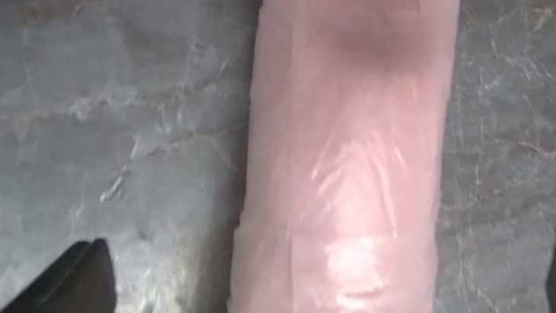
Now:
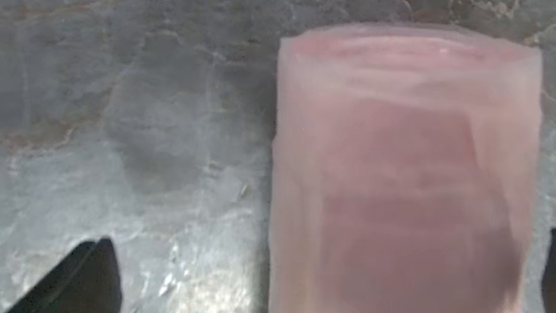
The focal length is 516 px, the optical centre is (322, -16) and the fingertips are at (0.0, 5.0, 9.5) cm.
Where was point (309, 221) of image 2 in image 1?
[293, 54]
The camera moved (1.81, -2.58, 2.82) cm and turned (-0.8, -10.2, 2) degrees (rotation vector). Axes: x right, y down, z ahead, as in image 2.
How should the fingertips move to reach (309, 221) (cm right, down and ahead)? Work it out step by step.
In image 1: (293, 54)
Lens distortion: small
Without the rotation = (293, 54) rotated by (0.8, 10.2, -2) degrees = (388, 46)
Shift in y = 46 - 221 = -175 px
Pixels from centre = 46 - (-16) = 62 px
Depth = (focal length × move down - pixels from centre × move ahead) / shift = (516 × (-2.58) - 62 × 2.82) / (-175) = (-1331.28 - 174.84) / (-175) = -1506.12 / (-175) = 8.6 cm
Right of the camera ≈ -0.2 cm
Down from the camera ≈ 3.7 cm
Offset = (right, down, depth) - fingertips = (-0.2, 3.7, 8.6) - (0.0, 5.0, 9.5) = (-0.2, -1.3, -0.9) cm
Between the fingers? maybe
